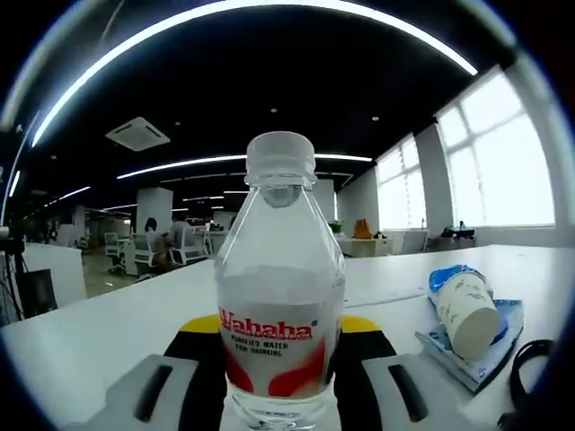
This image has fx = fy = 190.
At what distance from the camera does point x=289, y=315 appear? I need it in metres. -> 0.063 metres
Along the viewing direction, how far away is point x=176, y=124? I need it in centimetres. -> 283.7 centimetres
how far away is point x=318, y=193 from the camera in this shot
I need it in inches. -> 226.7 inches
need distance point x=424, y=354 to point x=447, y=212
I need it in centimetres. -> 350.9 centimetres
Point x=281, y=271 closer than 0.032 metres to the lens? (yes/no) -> no
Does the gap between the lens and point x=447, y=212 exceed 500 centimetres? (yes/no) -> no
